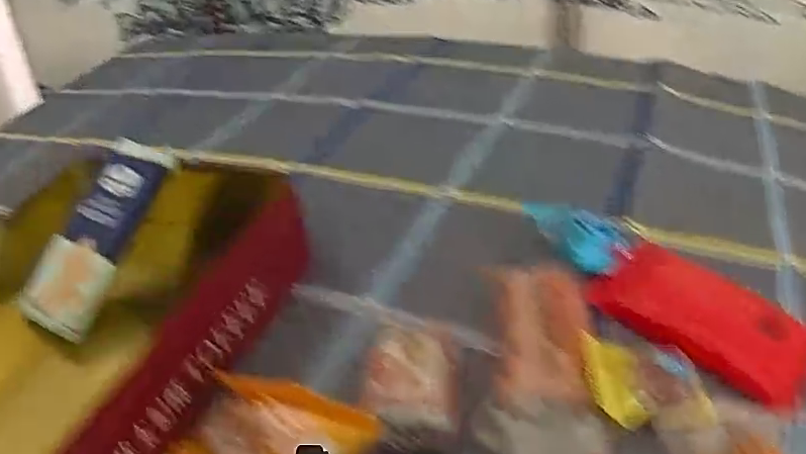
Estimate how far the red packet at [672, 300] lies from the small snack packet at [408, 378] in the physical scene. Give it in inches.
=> 5.2 in
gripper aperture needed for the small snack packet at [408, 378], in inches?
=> 1.4 in
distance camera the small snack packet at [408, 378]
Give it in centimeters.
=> 23.8 cm
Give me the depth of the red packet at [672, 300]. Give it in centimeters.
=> 26.4 cm
